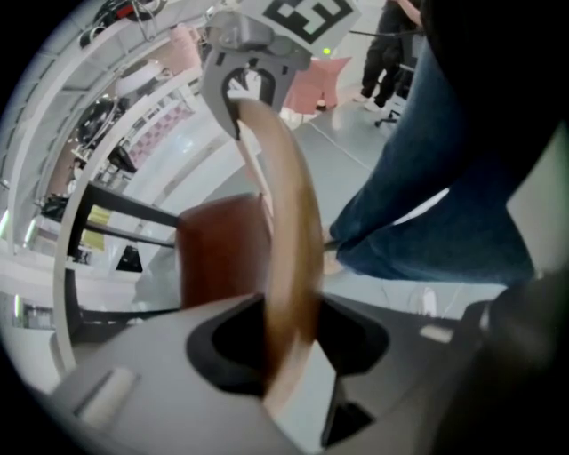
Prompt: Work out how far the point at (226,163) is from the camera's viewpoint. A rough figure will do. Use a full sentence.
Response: The camera is separated from the point at (226,163) by 120 cm.

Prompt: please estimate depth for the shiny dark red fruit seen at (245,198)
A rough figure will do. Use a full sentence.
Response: I'd need a view that shows the shiny dark red fruit, and this one doesn't.

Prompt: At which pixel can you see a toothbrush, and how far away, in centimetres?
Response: I can't answer that: there isn't a toothbrush in the photo.

